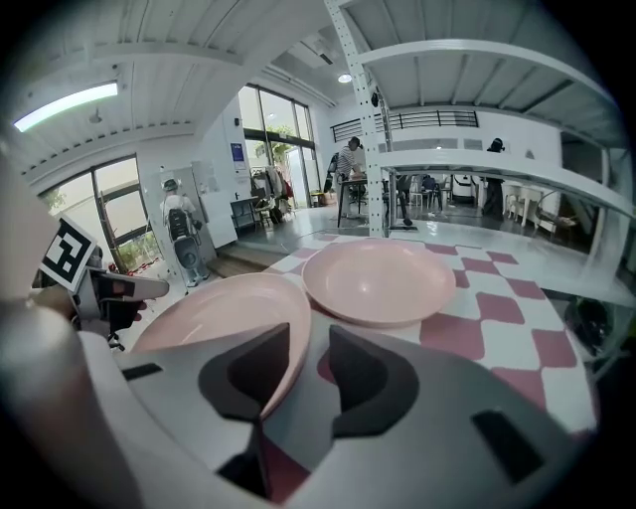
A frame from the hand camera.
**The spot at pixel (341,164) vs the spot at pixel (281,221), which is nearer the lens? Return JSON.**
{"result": "spot at pixel (341,164)"}

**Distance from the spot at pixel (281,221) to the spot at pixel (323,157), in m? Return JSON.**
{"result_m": 3.73}

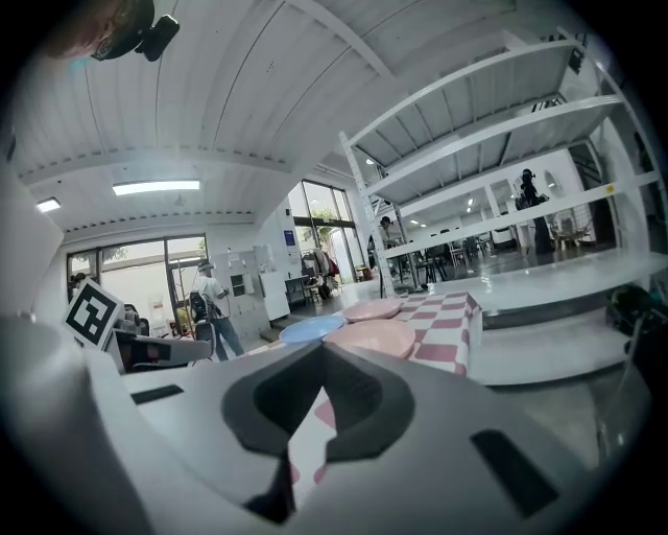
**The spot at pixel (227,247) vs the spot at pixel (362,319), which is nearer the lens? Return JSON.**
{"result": "spot at pixel (362,319)"}

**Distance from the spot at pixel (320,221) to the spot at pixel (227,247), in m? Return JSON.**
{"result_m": 3.47}

